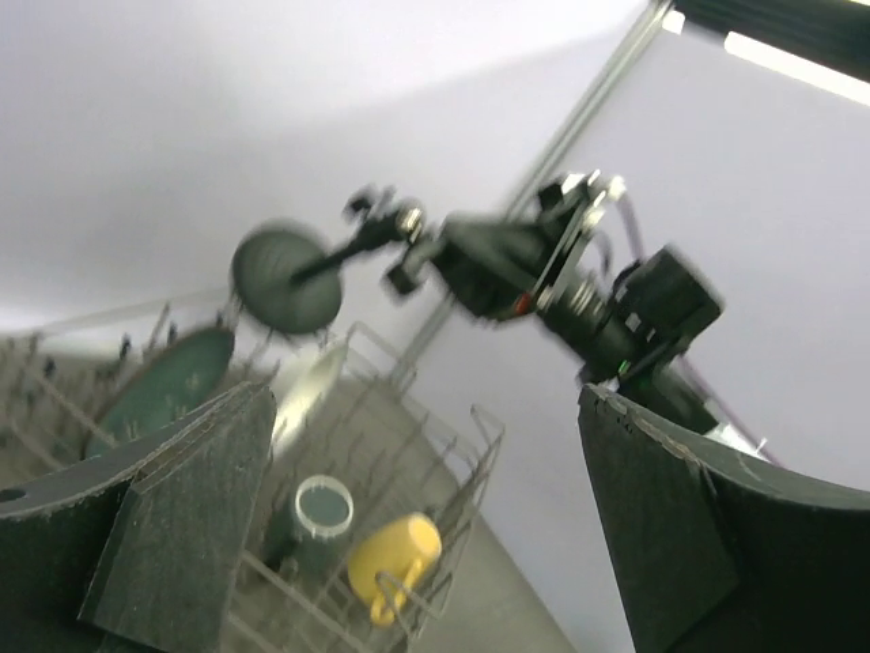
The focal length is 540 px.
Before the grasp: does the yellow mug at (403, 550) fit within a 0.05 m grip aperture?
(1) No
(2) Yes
1
